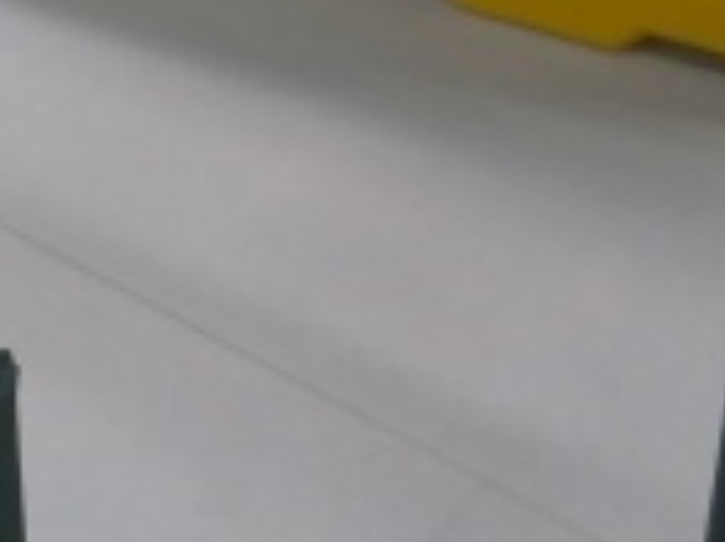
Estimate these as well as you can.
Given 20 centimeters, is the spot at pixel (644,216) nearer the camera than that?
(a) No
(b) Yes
(a)
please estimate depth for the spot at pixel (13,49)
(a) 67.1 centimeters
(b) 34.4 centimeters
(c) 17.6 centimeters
(b)
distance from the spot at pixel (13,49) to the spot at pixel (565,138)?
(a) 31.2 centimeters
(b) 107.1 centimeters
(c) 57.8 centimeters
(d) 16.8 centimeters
(d)
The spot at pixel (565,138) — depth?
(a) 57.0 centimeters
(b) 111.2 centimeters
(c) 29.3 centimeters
(c)
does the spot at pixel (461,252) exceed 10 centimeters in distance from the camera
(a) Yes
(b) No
(a)
